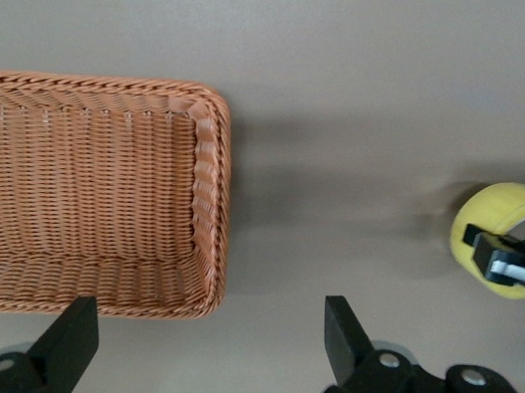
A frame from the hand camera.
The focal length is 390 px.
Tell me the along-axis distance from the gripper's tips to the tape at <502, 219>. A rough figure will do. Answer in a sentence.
The approach-axis offset between the TCP and the tape at <502, 219> is 0.21 m.
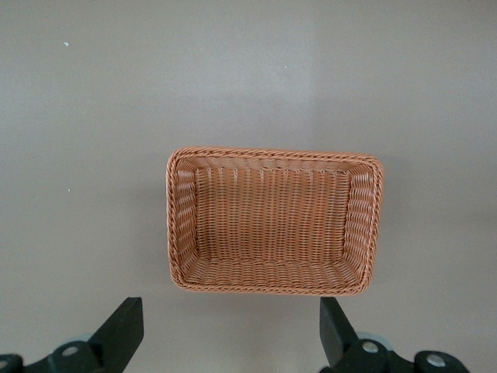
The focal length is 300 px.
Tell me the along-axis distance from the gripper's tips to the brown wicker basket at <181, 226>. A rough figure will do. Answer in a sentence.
The approach-axis offset between the TCP and the brown wicker basket at <181, 226> is 0.33 m.
